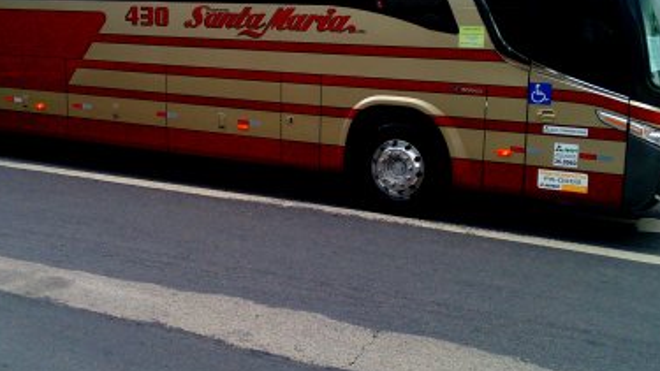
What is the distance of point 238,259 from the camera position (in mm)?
6718

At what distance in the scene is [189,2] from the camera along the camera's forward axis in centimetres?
973

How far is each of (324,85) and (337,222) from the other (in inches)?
66.4

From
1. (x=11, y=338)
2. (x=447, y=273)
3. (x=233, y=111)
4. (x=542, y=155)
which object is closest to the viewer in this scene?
(x=11, y=338)

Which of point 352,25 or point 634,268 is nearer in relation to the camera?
point 634,268

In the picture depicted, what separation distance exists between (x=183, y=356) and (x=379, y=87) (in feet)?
15.5

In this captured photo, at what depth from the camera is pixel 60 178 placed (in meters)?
10.1

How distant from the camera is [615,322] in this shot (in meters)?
5.58

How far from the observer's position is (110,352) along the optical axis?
465 cm

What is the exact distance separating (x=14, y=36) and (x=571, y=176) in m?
7.73

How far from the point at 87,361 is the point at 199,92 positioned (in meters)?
5.76

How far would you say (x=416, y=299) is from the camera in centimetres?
586

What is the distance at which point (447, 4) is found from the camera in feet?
26.9

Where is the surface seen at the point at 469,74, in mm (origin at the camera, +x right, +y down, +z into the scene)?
(1408, -1127, 8239)

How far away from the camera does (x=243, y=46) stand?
30.9 ft

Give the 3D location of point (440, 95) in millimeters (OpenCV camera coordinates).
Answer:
(1147, -933, 8413)

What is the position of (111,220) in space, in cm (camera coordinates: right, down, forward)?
(-215, 35, 788)

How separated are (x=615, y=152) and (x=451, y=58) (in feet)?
6.02

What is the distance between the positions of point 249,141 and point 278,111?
1.87ft

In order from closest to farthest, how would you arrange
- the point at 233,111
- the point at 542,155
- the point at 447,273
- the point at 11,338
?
the point at 11,338 → the point at 447,273 → the point at 542,155 → the point at 233,111

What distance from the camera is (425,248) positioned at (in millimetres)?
7326

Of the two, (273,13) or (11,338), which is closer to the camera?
(11,338)
